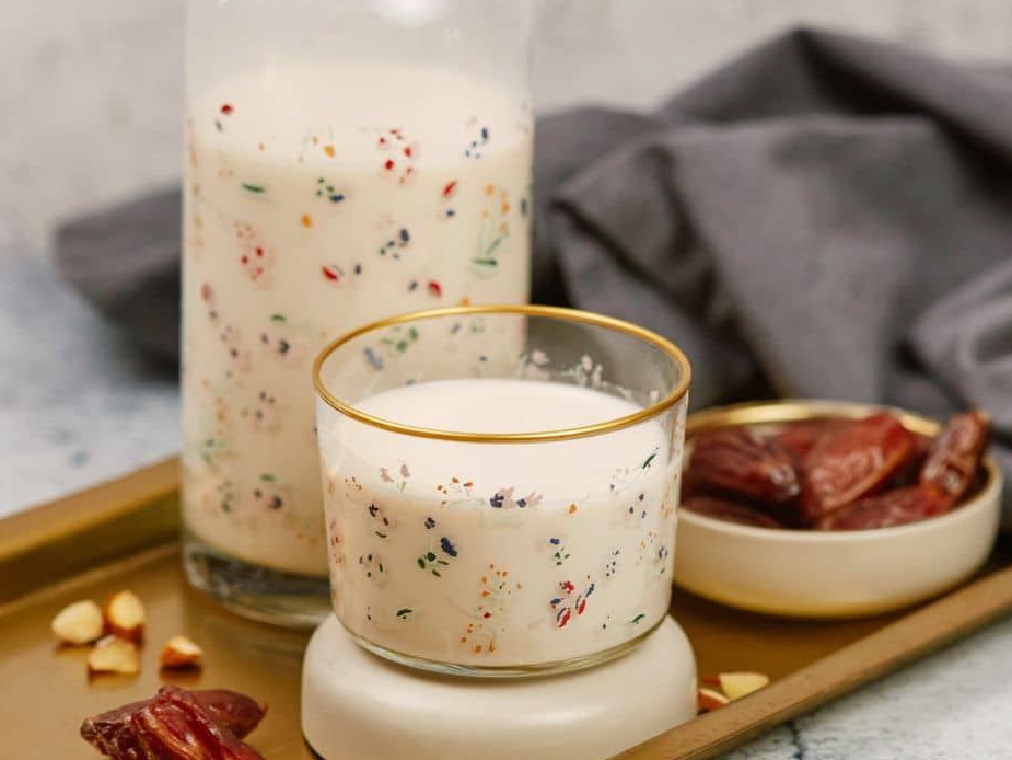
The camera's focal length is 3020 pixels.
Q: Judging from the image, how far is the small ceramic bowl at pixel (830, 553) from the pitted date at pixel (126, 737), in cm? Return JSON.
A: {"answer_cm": 18.7}
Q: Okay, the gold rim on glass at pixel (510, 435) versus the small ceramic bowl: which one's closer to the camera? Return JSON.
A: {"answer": "gold rim on glass"}
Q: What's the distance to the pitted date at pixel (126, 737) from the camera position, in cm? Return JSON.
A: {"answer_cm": 65.3}
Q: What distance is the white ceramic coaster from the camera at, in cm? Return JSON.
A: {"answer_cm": 65.2}
